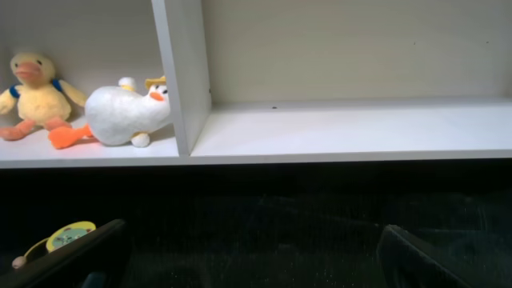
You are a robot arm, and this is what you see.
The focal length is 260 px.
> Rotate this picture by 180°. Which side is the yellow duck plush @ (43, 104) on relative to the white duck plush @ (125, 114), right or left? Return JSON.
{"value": "right"}
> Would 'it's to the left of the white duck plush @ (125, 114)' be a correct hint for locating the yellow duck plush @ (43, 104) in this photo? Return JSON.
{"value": "yes"}
